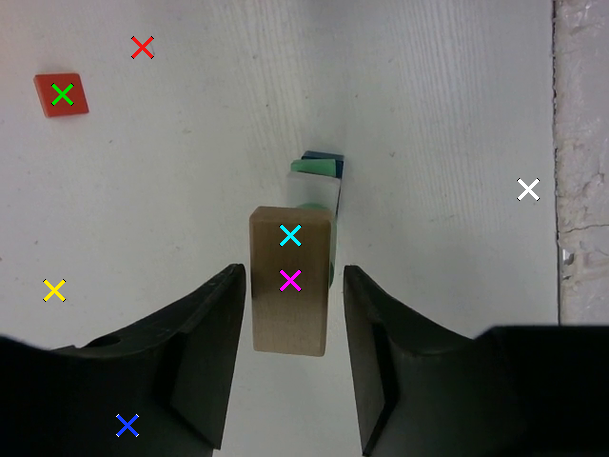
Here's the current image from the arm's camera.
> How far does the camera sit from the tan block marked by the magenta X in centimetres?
13.7 cm
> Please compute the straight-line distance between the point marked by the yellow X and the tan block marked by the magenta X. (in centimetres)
32.5 cm
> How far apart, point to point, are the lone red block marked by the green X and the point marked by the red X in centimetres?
7.2 cm
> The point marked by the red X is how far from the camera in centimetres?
27.5 cm
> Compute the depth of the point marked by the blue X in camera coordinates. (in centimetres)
6.2 cm
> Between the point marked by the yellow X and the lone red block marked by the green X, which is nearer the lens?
The lone red block marked by the green X
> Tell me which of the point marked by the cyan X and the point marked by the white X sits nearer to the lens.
The point marked by the cyan X
